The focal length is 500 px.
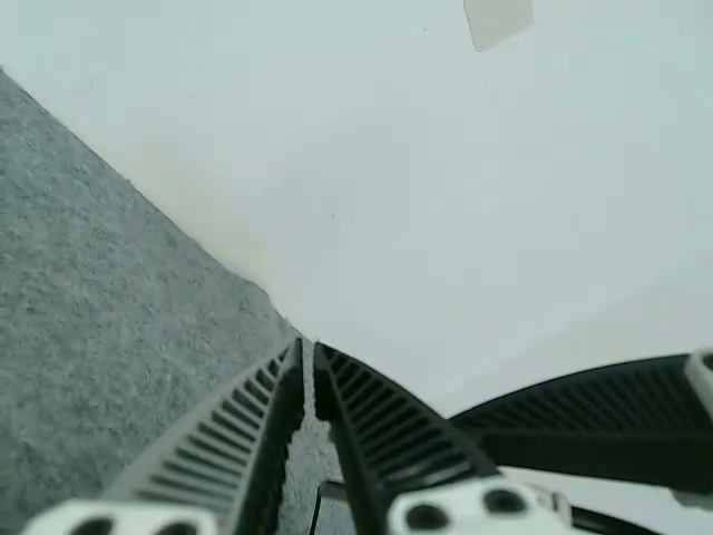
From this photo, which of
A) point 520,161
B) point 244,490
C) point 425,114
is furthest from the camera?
point 520,161

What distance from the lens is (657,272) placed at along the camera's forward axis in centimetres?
69.8

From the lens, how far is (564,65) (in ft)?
1.559

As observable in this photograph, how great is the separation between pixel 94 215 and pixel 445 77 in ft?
1.041

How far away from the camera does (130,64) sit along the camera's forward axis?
1.272ft

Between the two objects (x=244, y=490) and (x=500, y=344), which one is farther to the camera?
(x=500, y=344)

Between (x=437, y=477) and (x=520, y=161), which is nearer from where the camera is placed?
(x=437, y=477)

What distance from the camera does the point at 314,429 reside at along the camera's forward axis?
504 millimetres

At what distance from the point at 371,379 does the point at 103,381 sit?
247 mm

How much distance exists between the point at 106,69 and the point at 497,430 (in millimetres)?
397

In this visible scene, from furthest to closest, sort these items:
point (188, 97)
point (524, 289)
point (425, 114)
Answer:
point (524, 289)
point (425, 114)
point (188, 97)

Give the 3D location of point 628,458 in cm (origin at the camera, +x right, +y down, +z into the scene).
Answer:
(6.1, 4.2, 11.1)

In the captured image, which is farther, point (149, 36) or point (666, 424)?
point (149, 36)

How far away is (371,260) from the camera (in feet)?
1.873

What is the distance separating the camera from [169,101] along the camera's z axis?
0.412 m

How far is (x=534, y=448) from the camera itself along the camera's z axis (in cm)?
11.5

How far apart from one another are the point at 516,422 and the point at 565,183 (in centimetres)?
50.2

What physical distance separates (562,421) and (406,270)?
0.477 metres

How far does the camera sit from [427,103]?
46.8cm

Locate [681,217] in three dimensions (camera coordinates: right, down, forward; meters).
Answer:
(0.416, -0.065, 0.642)

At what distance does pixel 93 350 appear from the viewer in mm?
301

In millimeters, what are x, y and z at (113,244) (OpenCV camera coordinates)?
(-179, -18, 375)

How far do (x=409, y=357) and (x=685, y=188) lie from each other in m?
0.402
